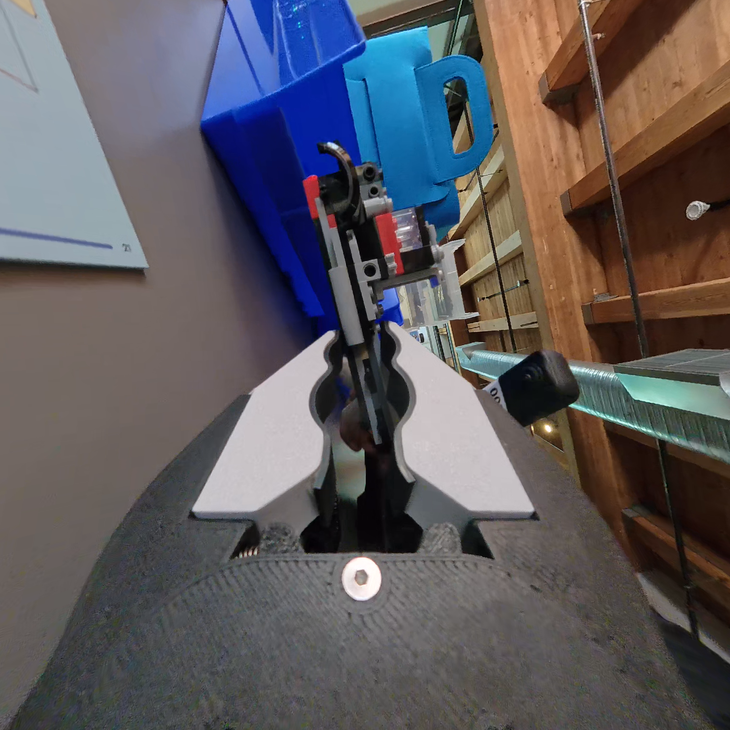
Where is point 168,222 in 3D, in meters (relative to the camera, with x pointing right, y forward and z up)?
(-0.083, 0.132, 0.060)

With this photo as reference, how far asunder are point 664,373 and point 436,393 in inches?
93.88

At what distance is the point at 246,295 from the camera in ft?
0.65

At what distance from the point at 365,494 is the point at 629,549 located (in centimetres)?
521.4

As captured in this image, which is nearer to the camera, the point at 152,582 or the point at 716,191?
the point at 152,582

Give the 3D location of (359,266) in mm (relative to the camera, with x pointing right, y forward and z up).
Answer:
(-2, 126, 39)

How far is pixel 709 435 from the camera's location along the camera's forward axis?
5.785 feet

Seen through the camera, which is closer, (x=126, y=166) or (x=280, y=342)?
(x=126, y=166)

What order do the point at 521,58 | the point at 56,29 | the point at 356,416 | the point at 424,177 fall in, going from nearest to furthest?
the point at 56,29
the point at 356,416
the point at 424,177
the point at 521,58

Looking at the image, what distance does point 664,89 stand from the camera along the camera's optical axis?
2518 mm

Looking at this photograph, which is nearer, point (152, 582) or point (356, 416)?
point (152, 582)

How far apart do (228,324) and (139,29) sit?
0.14 metres

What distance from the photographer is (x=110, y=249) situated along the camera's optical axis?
0.10 m

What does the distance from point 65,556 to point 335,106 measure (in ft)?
1.64

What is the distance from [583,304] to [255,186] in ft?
14.25

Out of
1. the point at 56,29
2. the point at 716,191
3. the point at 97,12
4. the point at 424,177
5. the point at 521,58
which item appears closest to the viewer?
the point at 56,29

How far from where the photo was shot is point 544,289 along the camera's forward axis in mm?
3697

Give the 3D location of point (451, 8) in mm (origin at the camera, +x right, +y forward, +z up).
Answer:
(1059, 3937, 4398)

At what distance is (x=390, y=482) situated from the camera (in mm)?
233

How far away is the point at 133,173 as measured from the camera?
117mm

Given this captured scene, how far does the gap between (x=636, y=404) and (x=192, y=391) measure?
9.484ft

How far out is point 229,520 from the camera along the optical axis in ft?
0.21

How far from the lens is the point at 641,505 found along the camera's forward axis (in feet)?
12.63
